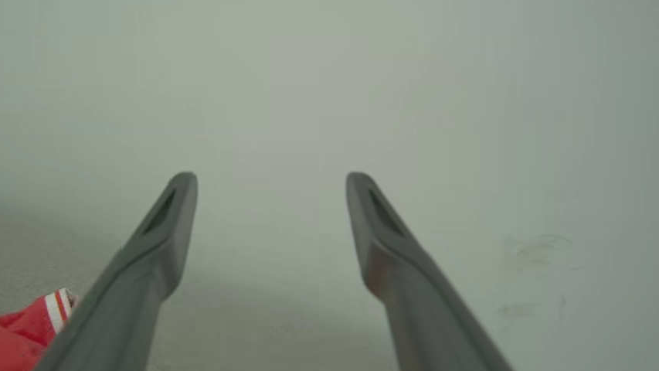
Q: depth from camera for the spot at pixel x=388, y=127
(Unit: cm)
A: 50.0 centimetres.
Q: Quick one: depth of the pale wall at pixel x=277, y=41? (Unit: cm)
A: 46.5 centimetres.
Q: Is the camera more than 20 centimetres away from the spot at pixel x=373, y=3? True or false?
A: True.
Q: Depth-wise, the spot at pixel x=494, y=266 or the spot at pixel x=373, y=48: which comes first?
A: The spot at pixel x=373, y=48.
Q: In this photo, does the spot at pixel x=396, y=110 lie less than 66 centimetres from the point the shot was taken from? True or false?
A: True.
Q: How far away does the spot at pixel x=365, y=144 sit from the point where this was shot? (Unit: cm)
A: 50.8 centimetres.
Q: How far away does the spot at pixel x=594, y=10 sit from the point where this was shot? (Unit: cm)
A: 45.3 centimetres.
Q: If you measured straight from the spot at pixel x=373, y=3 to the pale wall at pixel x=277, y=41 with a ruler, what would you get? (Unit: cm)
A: 12.4 centimetres.
